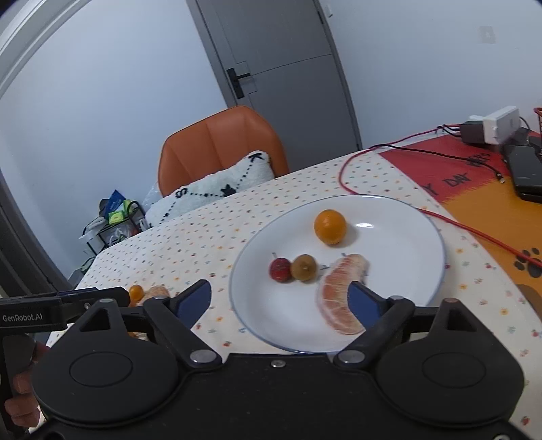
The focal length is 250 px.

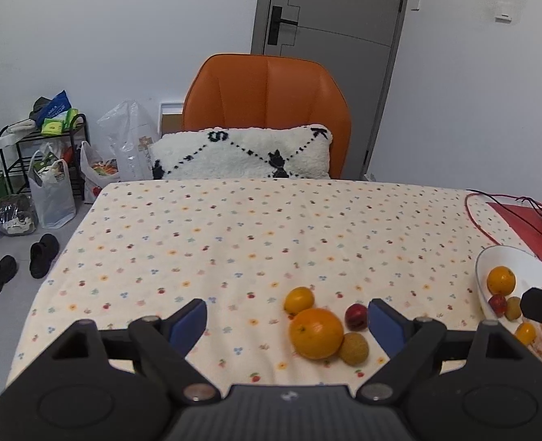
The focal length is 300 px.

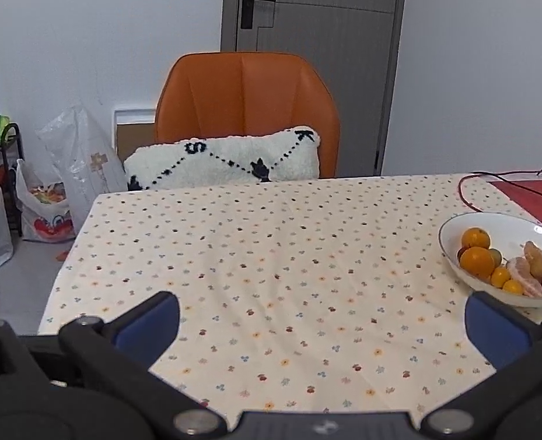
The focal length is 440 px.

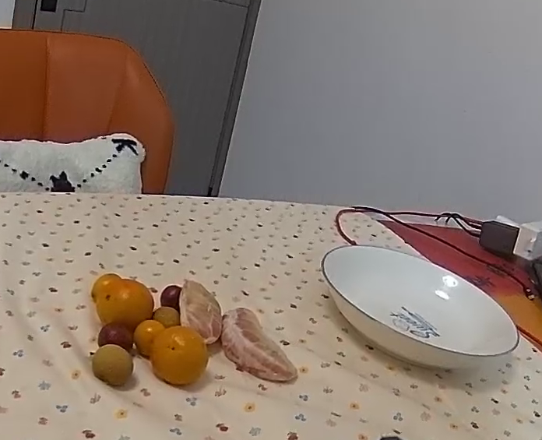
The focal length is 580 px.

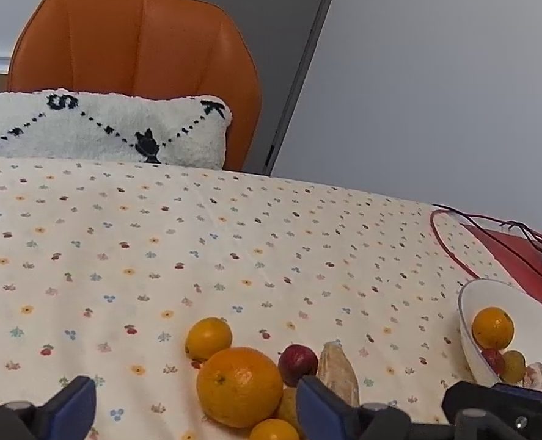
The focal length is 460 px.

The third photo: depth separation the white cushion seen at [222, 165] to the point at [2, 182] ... 735 mm
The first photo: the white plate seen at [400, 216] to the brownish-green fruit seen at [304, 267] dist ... 116 mm
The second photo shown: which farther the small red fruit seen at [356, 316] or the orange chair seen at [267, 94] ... the orange chair
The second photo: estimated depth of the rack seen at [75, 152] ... 1451 mm
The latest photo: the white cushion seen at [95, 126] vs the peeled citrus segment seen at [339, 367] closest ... the peeled citrus segment
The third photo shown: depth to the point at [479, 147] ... 1462 mm
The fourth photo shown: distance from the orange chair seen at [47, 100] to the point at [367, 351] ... 814 mm
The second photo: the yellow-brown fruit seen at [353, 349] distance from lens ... 214 mm
